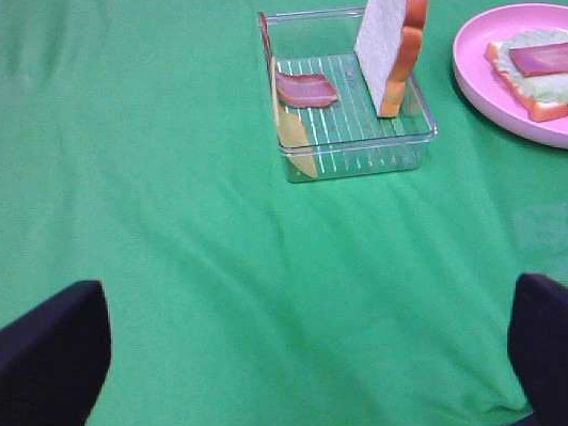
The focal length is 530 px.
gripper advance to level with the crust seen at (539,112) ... 38.0 cm
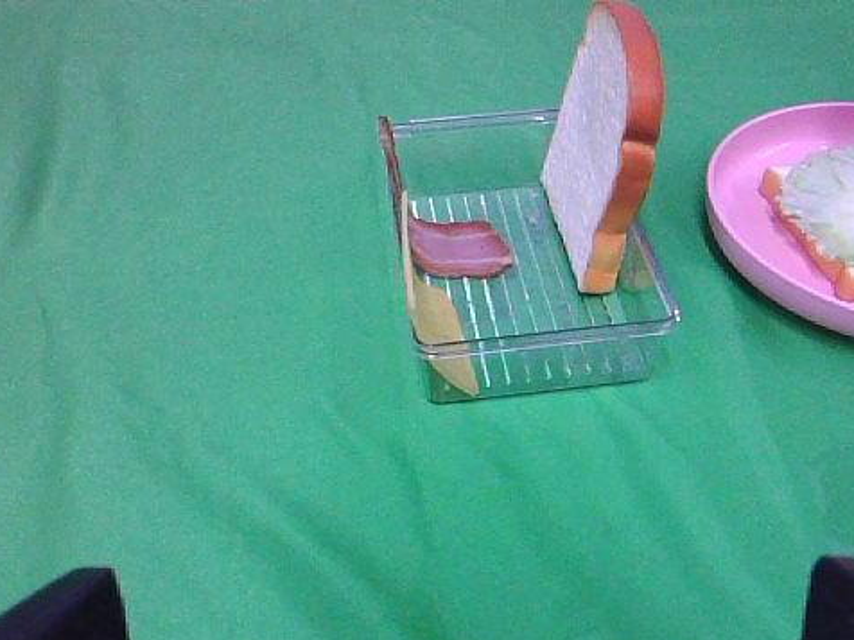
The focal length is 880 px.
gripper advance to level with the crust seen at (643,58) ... 35.7 cm
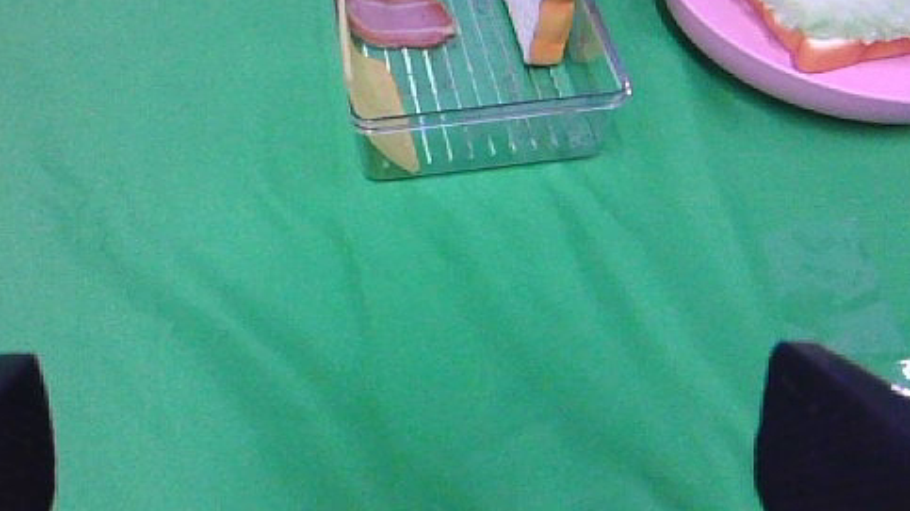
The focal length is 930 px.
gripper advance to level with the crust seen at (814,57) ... 37.9 cm
